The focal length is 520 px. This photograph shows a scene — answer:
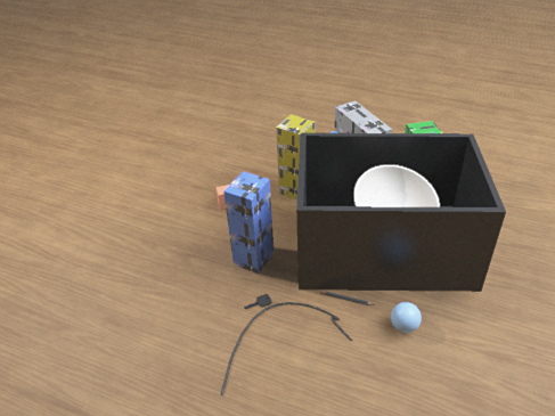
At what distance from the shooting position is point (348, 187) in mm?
1223

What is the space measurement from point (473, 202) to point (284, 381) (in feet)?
1.743

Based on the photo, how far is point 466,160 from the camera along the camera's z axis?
3.702ft

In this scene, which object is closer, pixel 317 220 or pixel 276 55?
pixel 317 220

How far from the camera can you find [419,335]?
99.4 cm

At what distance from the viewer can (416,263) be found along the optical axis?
1.024 m

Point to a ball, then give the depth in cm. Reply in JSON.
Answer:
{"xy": [406, 317], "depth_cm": 96.6}

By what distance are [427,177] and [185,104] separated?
86.8cm

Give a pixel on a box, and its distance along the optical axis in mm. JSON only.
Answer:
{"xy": [250, 221], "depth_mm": 1037}

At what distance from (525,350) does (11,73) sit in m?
1.862

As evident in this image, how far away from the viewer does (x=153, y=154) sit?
4.896ft

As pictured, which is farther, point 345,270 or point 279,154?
point 279,154

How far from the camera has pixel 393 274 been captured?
41.21 inches

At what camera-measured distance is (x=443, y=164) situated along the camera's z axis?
1.163 metres

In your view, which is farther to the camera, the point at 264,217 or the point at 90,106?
the point at 90,106

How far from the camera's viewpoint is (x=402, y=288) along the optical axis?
1074mm

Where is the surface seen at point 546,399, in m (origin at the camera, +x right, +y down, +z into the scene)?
(0.462, 0.330, 0.883)

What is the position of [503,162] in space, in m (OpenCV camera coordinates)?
(0.621, -0.125, 1.399)

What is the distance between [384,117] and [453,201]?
0.459 meters
